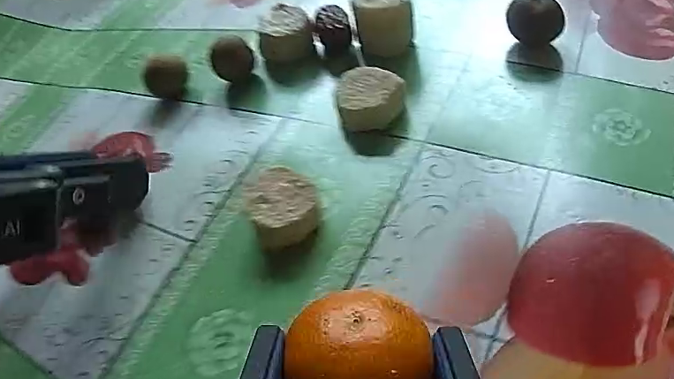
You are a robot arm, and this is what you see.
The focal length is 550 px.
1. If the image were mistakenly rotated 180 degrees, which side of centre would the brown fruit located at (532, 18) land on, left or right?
left
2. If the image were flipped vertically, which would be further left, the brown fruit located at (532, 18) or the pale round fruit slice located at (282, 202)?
the pale round fruit slice
